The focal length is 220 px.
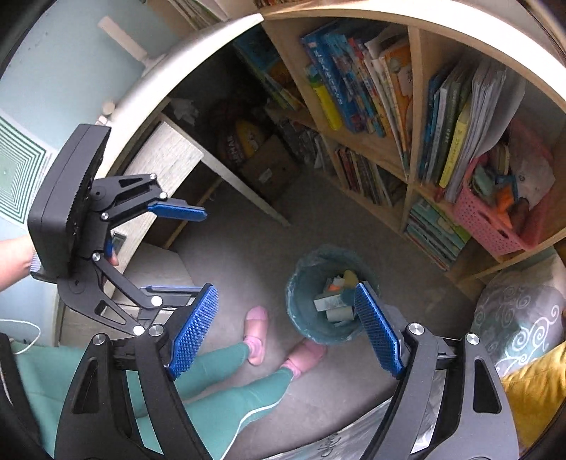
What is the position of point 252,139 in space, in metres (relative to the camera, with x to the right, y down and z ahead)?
(-0.118, -0.324, 0.722)

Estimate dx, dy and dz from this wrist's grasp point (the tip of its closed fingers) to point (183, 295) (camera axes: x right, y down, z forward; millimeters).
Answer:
(-82, 15, 22)

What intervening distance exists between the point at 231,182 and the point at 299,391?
31.41 inches

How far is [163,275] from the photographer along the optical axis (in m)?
0.887

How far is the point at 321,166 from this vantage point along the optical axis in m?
0.891

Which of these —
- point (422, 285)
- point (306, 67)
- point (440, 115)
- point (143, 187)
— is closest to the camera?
point (143, 187)

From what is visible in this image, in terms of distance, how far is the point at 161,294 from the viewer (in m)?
0.141

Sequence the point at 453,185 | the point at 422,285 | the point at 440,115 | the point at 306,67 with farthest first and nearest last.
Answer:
the point at 422,285
the point at 306,67
the point at 453,185
the point at 440,115

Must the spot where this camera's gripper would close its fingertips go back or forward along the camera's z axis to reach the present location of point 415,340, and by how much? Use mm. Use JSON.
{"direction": "back", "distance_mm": 62}

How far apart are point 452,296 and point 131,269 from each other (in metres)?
1.248

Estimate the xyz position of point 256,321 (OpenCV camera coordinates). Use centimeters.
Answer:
(-11.8, 36.4, 81.0)

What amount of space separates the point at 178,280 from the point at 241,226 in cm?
42.0

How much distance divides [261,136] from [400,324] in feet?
2.539

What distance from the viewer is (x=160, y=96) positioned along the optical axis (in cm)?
23.4

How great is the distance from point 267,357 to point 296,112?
0.916 metres

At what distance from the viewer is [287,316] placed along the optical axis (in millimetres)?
810

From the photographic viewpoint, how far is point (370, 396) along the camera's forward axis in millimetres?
573

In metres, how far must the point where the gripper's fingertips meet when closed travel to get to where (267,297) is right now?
0.781

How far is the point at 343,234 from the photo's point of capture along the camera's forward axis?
0.831 metres

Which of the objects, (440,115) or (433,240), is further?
(433,240)

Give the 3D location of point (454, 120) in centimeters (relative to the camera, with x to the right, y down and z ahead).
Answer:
(24.6, -16.0, 21.3)

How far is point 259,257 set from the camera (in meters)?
0.943

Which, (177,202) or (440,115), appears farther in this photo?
(440,115)

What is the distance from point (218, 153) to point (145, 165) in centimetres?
44.8

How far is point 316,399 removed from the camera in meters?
0.640

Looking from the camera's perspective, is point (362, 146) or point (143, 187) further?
point (362, 146)

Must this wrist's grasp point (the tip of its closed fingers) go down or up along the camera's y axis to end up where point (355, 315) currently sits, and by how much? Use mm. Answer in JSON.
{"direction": "down", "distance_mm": 246}
